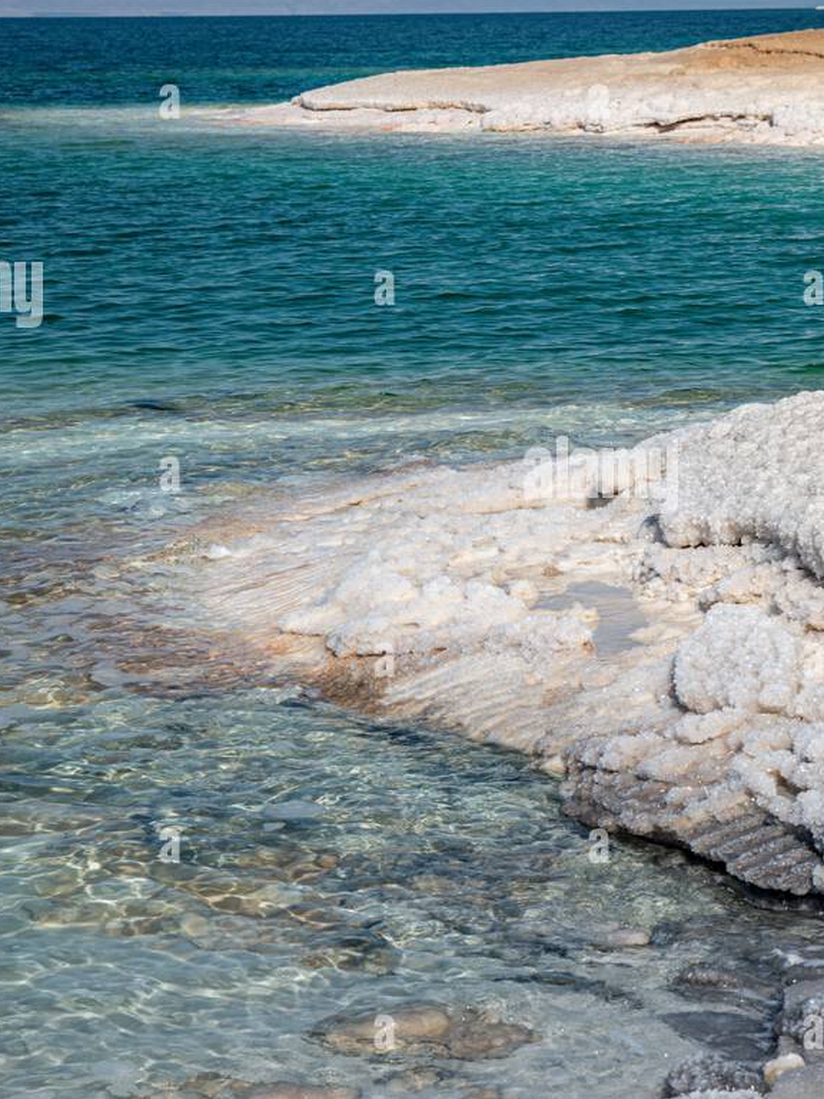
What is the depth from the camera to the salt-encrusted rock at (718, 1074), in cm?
562.5
